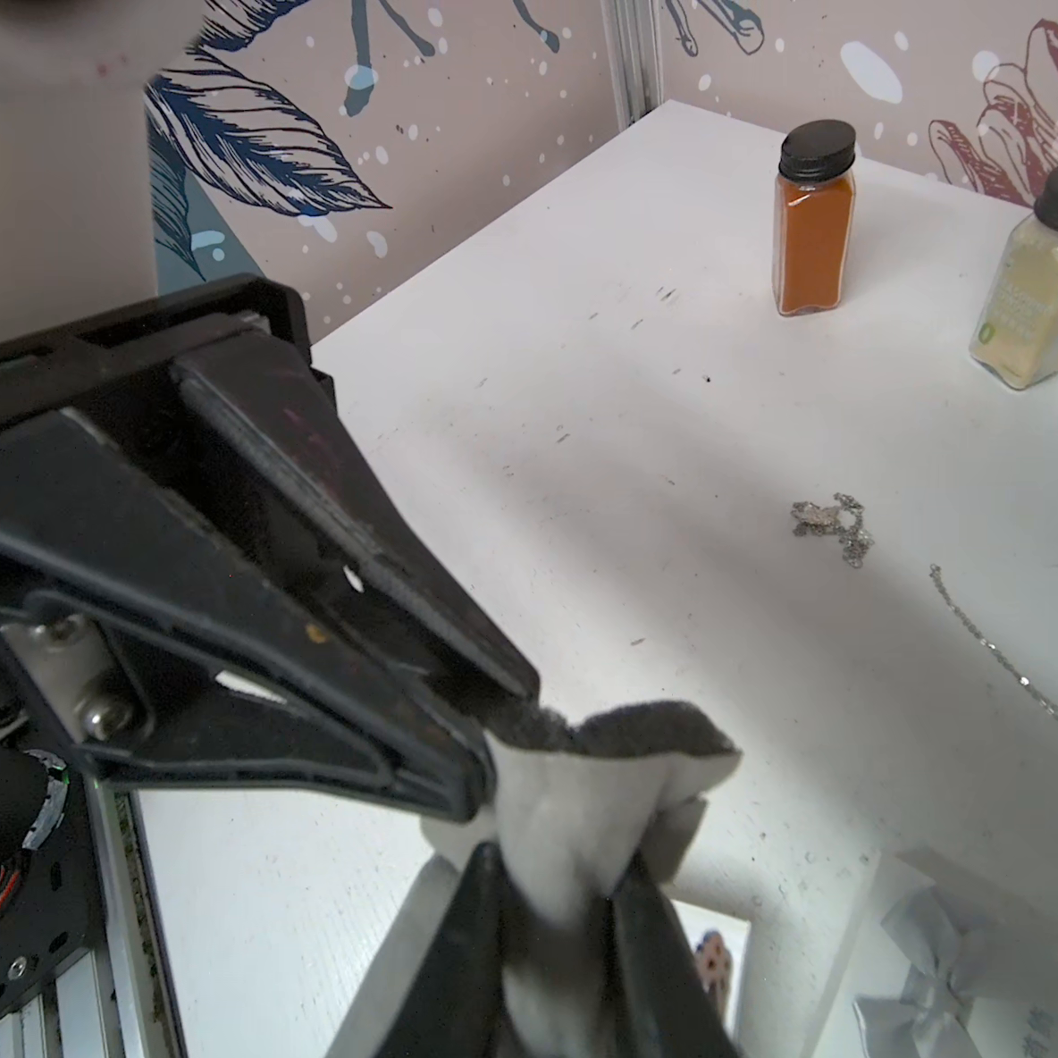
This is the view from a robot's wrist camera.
(1) How much jaw opening does the orange jar require? Tell me briefly.
Solution: Probably around 46 millimetres.
(2) Find the distance between the orange jar and the camera. Answer in a sentence.
Solution: I'd estimate 357 millimetres.
